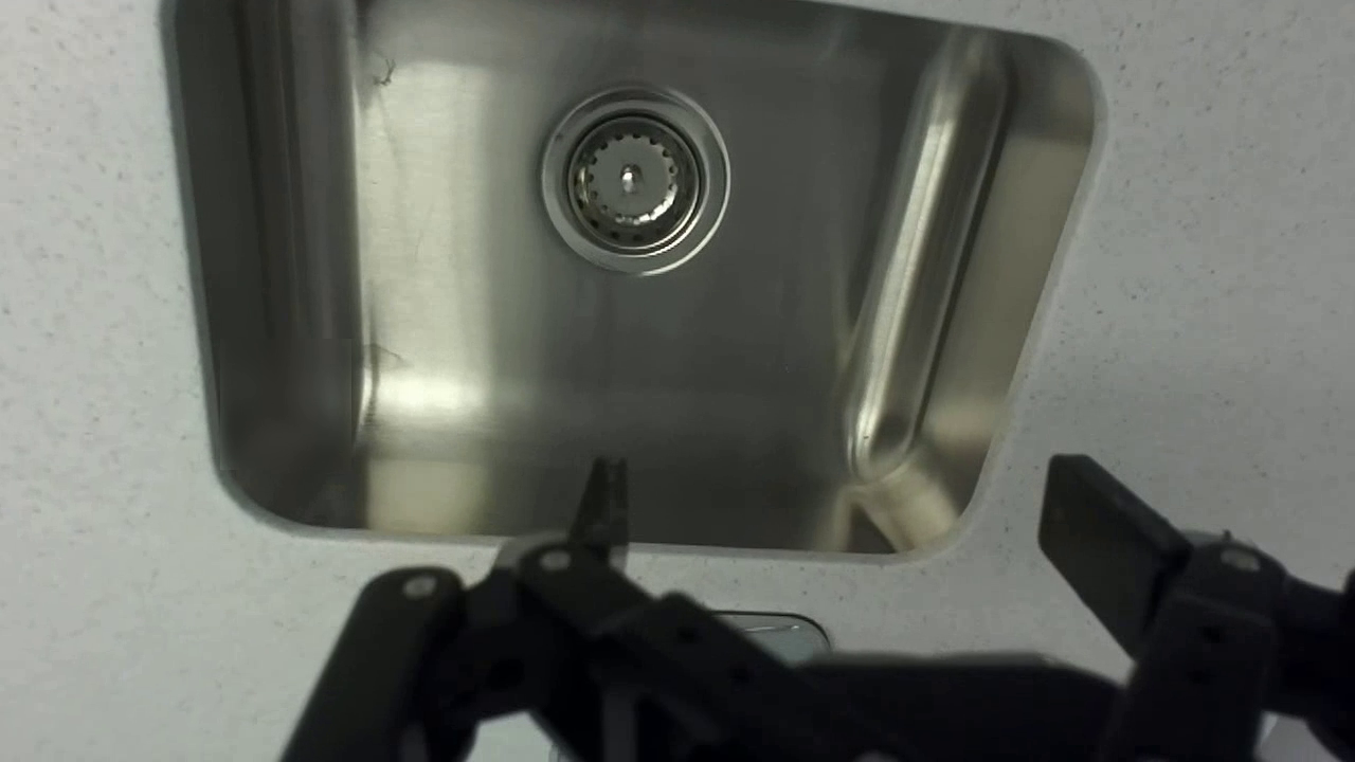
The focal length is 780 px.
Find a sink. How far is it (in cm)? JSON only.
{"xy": [741, 349], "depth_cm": 53.5}
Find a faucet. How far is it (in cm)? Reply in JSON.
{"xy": [786, 637], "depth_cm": 42.8}
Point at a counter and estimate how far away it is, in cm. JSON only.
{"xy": [1218, 319], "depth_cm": 37.9}
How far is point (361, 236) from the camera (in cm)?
47.1
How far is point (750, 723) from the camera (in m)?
0.077
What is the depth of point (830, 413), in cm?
54.5
